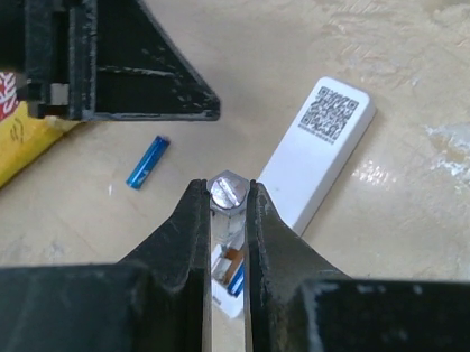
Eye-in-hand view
| the QR label at pixel (330, 112)/the blue battery at pixel (160, 144) closer to camera | the QR label |
